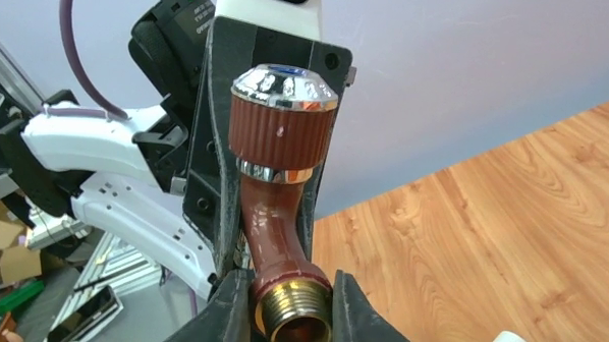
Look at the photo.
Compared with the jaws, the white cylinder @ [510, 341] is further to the right in the image.
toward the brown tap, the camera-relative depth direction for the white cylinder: closer
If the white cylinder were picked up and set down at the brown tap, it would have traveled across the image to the left.
